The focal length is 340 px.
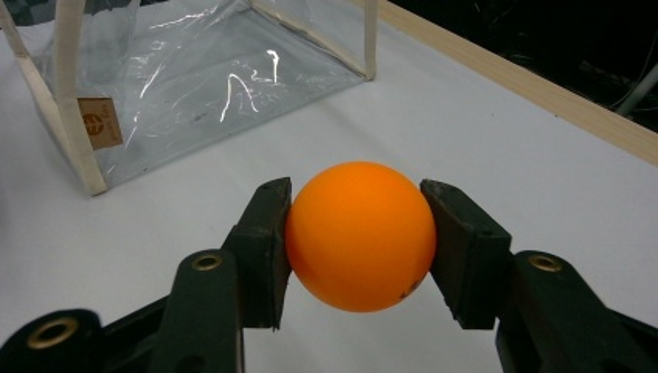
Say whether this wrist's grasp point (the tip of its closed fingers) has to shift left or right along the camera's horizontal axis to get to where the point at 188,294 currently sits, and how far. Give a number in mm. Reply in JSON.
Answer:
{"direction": "left", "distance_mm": 33}

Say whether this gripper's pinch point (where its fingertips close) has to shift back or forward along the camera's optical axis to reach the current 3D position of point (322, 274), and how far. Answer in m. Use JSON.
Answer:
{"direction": "back", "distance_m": 0.038}

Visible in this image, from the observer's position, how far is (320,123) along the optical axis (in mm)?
274

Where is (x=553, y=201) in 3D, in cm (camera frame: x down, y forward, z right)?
(1.0, 23.0, 15.5)

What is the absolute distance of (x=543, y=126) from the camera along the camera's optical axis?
0.941 feet

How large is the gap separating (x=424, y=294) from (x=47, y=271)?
7.96 inches

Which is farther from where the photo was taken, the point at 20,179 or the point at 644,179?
the point at 644,179

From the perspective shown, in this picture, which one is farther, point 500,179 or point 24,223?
point 500,179

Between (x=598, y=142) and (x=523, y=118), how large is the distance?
59mm

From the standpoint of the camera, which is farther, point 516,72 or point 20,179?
point 516,72

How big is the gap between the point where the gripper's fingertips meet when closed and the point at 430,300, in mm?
96

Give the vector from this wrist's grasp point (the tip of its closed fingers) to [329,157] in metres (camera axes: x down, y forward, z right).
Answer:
(-0.030, 0.136, -0.007)

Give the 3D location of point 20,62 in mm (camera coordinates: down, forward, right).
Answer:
(-111, 299, -274)

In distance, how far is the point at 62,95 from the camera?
7.25 inches

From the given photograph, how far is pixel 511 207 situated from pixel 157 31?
15.01 inches

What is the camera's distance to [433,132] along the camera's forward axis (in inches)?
10.76

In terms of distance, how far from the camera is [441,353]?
16.1 centimetres

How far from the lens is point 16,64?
0.30m

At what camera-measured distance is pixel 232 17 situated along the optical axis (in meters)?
0.40

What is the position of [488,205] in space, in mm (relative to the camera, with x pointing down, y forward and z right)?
(13, 225, 107)

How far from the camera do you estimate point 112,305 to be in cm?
16.8

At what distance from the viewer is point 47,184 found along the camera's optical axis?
8.56 inches

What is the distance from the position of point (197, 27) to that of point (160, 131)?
18.0 centimetres

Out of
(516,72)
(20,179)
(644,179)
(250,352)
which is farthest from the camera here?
(516,72)

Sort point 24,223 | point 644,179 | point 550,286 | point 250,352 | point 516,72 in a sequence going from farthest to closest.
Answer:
point 516,72, point 644,179, point 24,223, point 250,352, point 550,286

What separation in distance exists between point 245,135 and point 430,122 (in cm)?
15.2

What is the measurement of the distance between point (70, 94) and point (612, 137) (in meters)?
0.43
